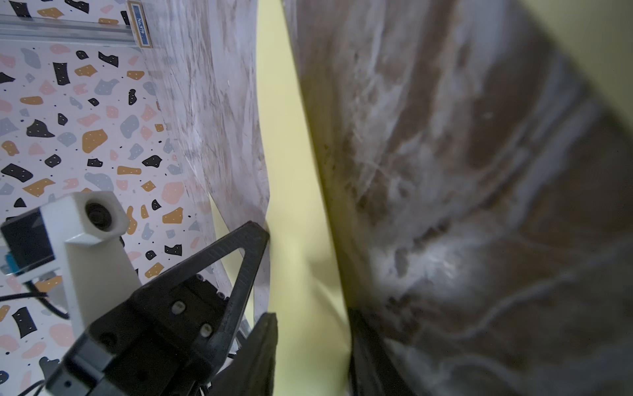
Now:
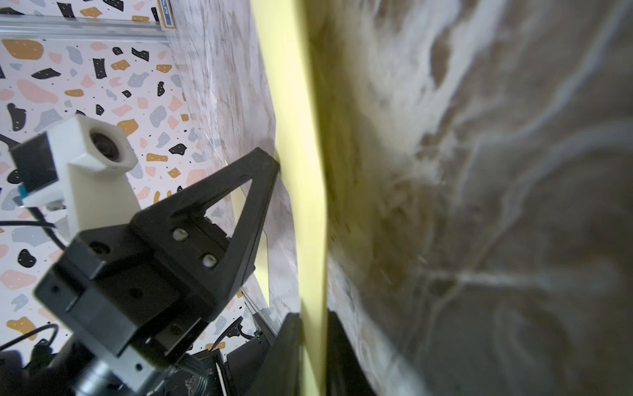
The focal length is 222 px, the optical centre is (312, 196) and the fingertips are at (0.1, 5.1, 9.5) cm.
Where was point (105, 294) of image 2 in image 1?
[116, 385]
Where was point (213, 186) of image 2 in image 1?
[209, 260]
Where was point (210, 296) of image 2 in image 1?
[206, 363]
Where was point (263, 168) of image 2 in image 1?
[255, 243]
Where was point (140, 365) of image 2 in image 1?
out of view
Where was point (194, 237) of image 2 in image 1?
[190, 304]
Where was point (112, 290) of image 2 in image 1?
[122, 378]
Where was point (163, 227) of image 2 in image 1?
[162, 302]
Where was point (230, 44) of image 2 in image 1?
[220, 114]
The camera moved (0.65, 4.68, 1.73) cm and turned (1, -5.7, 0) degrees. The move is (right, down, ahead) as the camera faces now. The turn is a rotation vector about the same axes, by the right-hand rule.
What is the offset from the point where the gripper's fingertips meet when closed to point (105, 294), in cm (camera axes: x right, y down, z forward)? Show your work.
In image 1: (116, 385)
Lens distortion: small, but non-square pixels can throw off triangulation
Estimated depth ≈ 9.2 cm
Right of the camera ≈ -8.6 cm
Down from the camera ≈ 3.8 cm
From the fingertips = (right, down, depth) - fingertips = (-8.6, 3.8, 9.2) - (0.1, 5.1, 9.5) = (-8.7, -1.3, -0.3) cm
Between the fingers? no
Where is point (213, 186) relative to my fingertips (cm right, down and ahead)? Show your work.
In image 1: (209, 260)
Lens distortion: small
With the camera's turn undone = (209, 260) rotated by (-1, 5.7, 0) degrees = (234, 262)
Disparity in y = 262 - 186 = 76 px
Pixels from centre = 262 - 196 = 66 px
Depth = (focal length * move down - pixels from centre * move ahead) / disparity = (222 * 4.68 - 66 * 1.73) / 76 = (1038.96 - 114.18) / 76 = 924.78 / 76 = 12.2 cm
Right of the camera = (x - centre x) * depth / focal length = (213 - 312) * 12.2 / 222 = -5.4 cm
Down from the camera = (y - centre y) * depth / focal length = (186 - 196) * 12.2 / 222 = -0.5 cm
From the fingertips = (right, down, depth) - fingertips = (-5.4, -0.5, 12.2) - (0.1, 5.1, 9.5) = (-5.5, -5.6, 2.7) cm
Between the fingers? no
